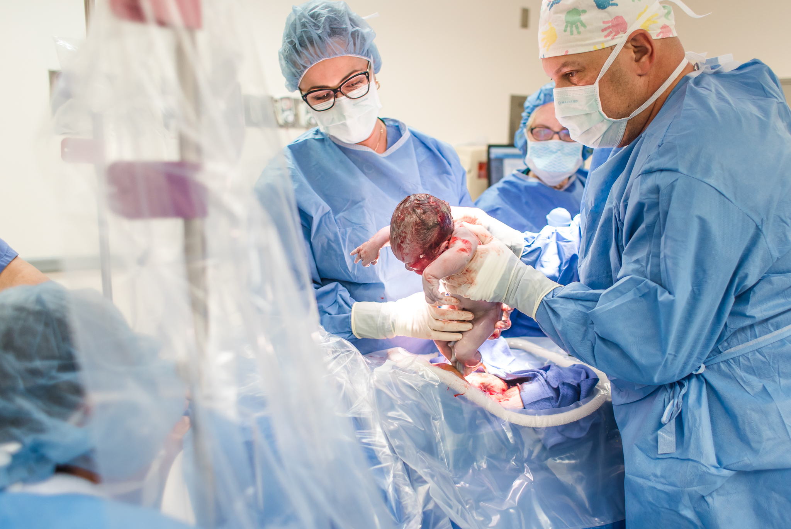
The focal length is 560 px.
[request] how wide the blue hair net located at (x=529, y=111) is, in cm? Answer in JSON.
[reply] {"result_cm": 23.8}
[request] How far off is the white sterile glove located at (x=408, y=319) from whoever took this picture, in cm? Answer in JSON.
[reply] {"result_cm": 109.8}
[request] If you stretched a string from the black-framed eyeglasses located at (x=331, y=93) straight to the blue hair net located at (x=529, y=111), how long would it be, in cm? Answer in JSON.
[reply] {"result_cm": 84.9}
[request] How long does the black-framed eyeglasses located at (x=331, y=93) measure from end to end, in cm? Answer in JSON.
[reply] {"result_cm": 14.1}
